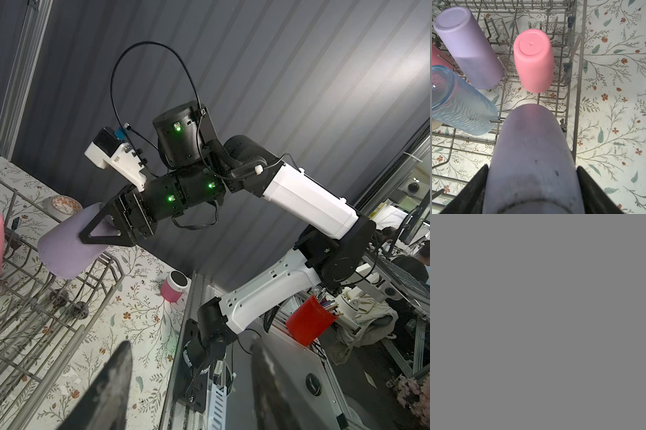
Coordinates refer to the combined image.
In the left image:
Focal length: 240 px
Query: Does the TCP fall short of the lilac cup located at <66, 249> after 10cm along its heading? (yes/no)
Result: yes
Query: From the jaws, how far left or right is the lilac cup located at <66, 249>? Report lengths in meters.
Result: For the lilac cup located at <66, 249>: 0.175m to the left.
